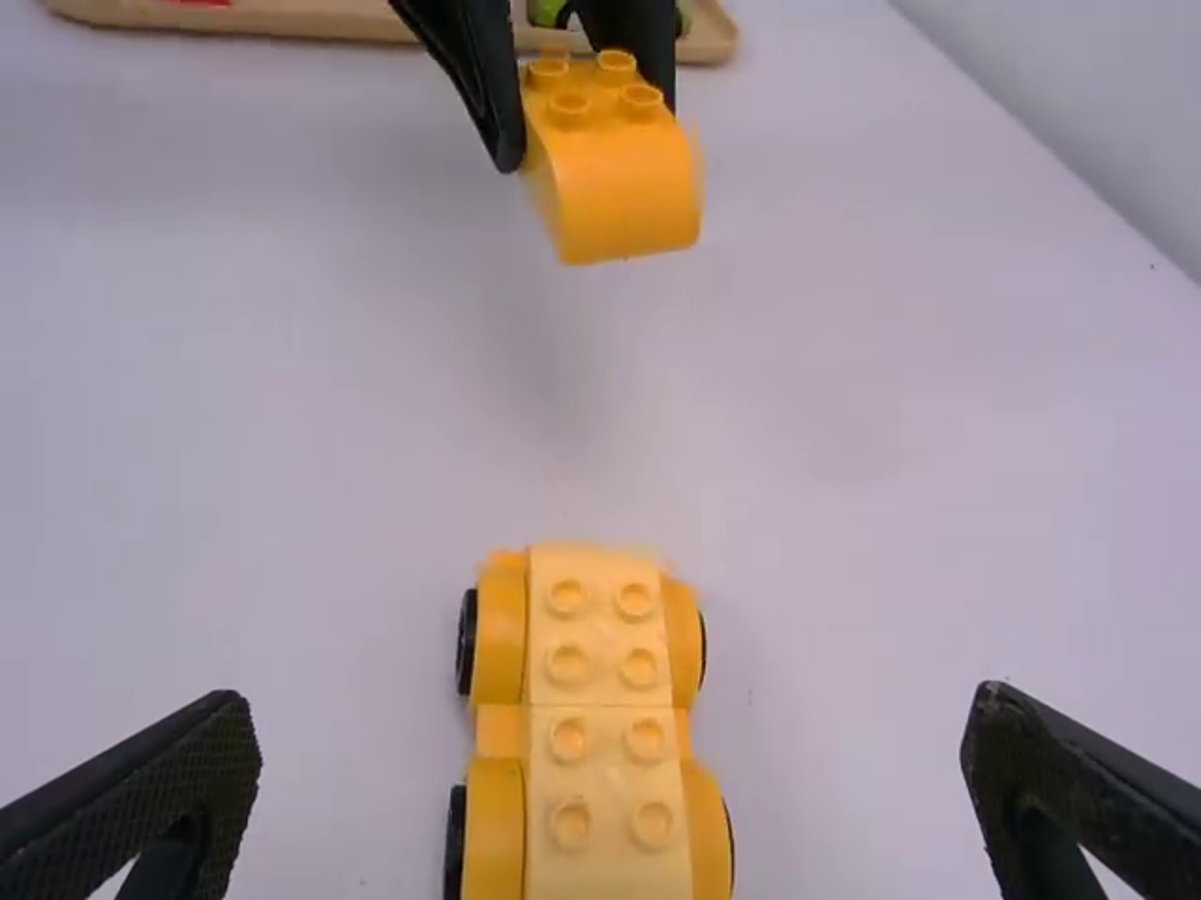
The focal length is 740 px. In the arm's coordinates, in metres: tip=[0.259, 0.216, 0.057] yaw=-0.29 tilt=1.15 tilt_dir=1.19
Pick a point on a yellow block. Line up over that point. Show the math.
Yellow block: at (610, 169)
Where the gripper would land: (541, 836)
Error right in the picture: about -0.003 m
Error up in the picture: about 0.109 m
Picture right, in the arm's axes = (cos(yaw), sin(yaw)) = (cos(-0.29), sin(-0.29)) = (0.958, -0.286)
Picture up, in the arm's axes = (-sin(yaw), cos(yaw)) = (0.286, 0.958)
Move = error right * picture right + error up * picture up = -0.003 * (0.958, -0.286) + 0.109 * (0.286, 0.958) = (0.028, 0.105) m
Target = tip + move = (0.259, 0.216) + (0.028, 0.105) = (0.287, 0.321) m
Distance to move = sqrt(0.028^2 + 0.105^2) = 0.109 m
Lined up to begin with (within 0.02 m)? 0.109 >= 0.02, so no
